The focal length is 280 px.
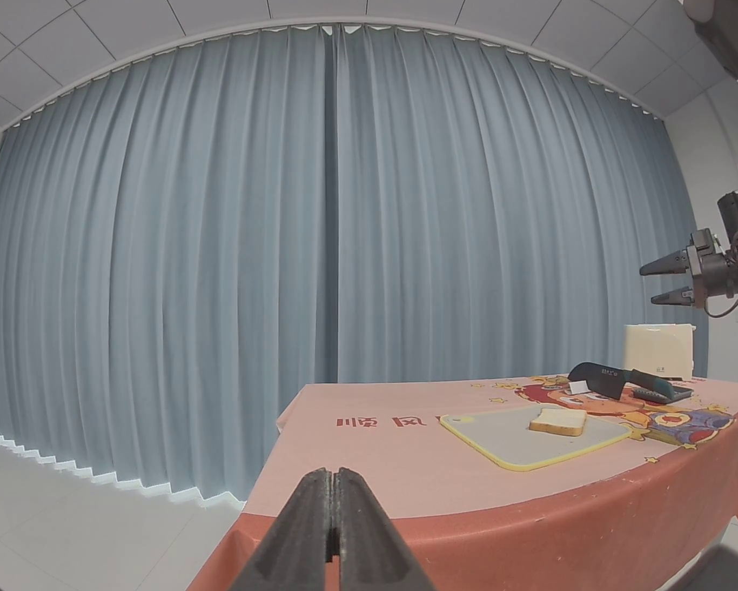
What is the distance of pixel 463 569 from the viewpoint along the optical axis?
5.76 inches

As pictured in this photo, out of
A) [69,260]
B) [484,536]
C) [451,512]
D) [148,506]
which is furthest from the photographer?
[69,260]

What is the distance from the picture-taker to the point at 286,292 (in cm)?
119.2

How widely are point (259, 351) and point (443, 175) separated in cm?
122.0

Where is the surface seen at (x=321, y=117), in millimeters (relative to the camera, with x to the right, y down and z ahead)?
(-209, -899, 1281)

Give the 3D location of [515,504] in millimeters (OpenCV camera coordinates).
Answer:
(137, 177, 194)

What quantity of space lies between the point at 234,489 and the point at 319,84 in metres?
2.151

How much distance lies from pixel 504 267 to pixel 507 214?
0.275m

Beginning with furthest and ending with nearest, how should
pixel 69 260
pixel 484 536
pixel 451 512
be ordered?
pixel 69 260 → pixel 451 512 → pixel 484 536

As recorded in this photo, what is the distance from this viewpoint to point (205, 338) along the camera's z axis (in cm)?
115.2

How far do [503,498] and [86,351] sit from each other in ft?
5.990

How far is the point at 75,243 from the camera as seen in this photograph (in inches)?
41.06

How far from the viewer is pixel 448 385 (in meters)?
0.712

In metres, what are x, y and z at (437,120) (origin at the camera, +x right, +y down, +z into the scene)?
(0.384, -0.926, 1.379)

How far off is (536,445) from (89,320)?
1847mm

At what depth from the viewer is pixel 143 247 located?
1.122 meters

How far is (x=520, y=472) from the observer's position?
25.2 centimetres

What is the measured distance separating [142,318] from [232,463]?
0.861 meters

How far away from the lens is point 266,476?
0.247 m

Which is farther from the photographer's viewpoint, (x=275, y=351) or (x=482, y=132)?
(x=482, y=132)

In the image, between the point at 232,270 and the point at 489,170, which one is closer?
the point at 232,270

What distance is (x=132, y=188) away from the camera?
1.127 metres
